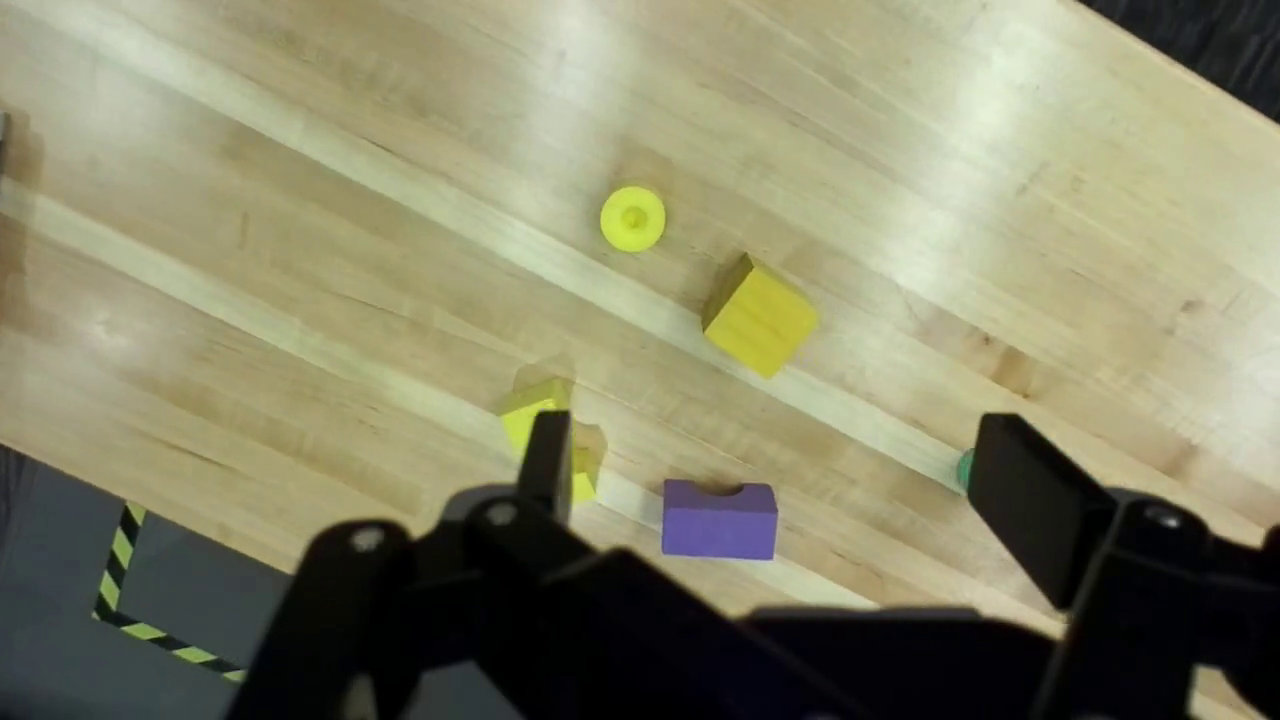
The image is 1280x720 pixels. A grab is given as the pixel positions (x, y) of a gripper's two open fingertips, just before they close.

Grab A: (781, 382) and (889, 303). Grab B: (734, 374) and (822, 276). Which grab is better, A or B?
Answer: B

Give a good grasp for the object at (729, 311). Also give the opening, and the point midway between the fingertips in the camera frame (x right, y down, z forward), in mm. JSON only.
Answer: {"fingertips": [[706, 353], [807, 266]], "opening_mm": 82, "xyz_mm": [71, -31, 457]}

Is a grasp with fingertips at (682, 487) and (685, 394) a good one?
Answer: No

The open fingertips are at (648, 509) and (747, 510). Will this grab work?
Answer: No

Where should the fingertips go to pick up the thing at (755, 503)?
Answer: [[654, 505], [781, 495]]

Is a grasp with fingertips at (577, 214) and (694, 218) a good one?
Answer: Yes

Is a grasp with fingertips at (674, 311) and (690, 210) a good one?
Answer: No

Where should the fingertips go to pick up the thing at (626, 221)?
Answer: [[591, 195], [679, 230]]

